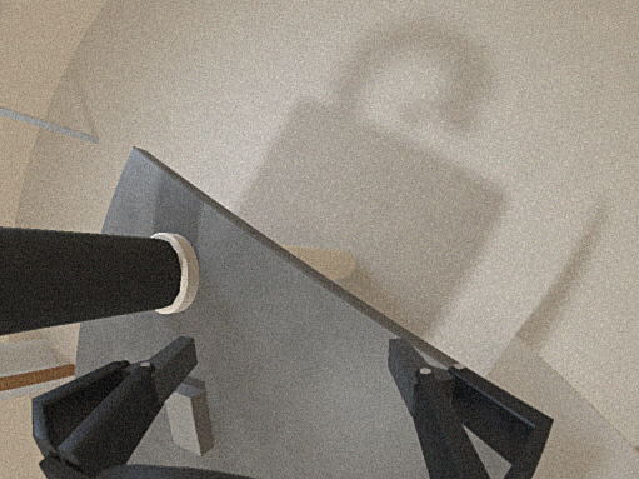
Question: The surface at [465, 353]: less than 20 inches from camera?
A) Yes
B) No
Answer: B) No

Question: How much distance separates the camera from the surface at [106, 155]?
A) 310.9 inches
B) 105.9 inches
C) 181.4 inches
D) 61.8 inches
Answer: D) 61.8 inches

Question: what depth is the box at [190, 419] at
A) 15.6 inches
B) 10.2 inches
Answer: B) 10.2 inches

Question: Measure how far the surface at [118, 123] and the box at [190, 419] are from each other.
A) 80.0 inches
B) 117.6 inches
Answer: A) 80.0 inches

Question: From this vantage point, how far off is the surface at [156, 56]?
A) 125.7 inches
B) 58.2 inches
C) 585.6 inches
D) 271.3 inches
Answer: B) 58.2 inches

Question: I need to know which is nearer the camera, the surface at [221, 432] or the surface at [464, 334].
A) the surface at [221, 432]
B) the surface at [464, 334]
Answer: A) the surface at [221, 432]

